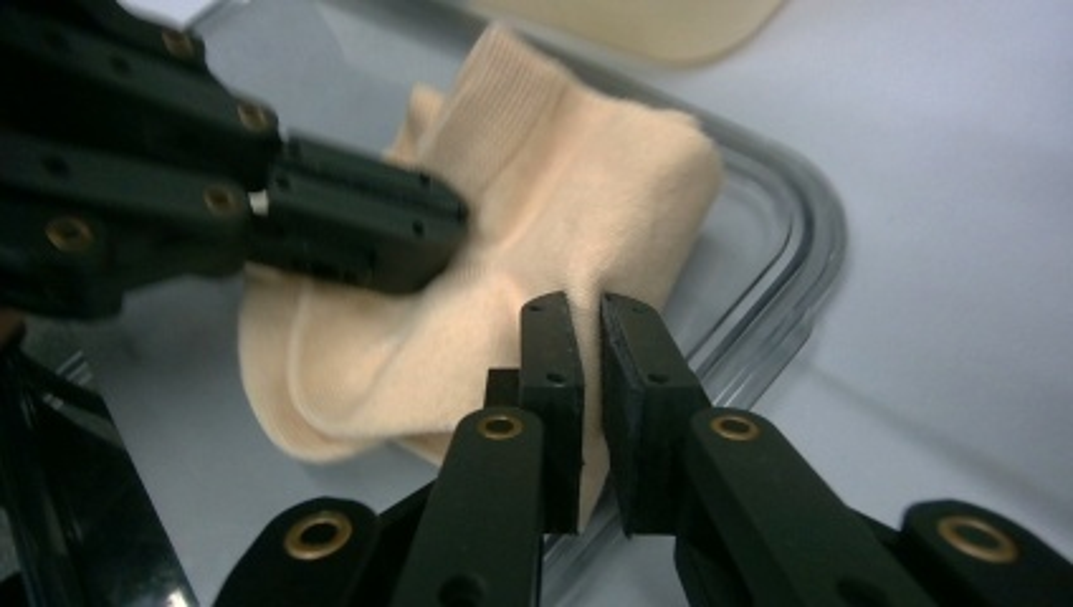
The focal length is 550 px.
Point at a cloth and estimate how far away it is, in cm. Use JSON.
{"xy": [583, 170], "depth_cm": 9.9}
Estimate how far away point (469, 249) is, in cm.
10.6
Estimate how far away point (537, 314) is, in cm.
8.7
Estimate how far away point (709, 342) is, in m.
0.118
